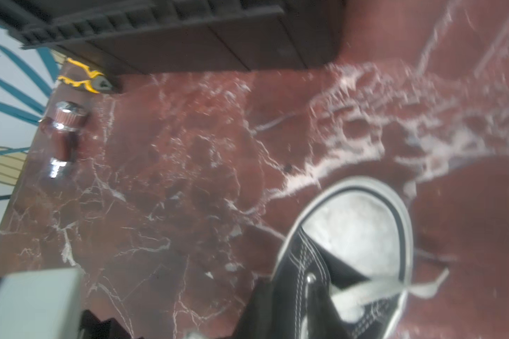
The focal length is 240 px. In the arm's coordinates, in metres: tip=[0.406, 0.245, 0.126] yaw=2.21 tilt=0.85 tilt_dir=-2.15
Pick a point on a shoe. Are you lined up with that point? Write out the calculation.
Shoe: pixel (346, 253)
Where the gripper would land if lowered straight down: (327, 271)
Error right in the image ≈ 0.013 m
Error up in the image ≈ 0.011 m
Image right, in the arm's axes = (cos(yaw), sin(yaw)) = (cos(2.21), sin(2.21)) = (-0.597, 0.803)
Image up, in the arm's axes = (-sin(yaw), cos(yaw)) = (-0.803, -0.597)
Move = error right × image right + error up × image up = 0.013 × (-0.597, 0.803) + 0.011 × (-0.803, -0.597) = (-0.017, 0.004) m
New position = tip + move = (0.406, 0.245) + (-0.017, 0.004) = (0.389, 0.249) m
Length of the move = √((-0.017)² + 0.004²) = 0.017 m
Lined up (within 0.02 m)? 0.017 < 0.02, so yes
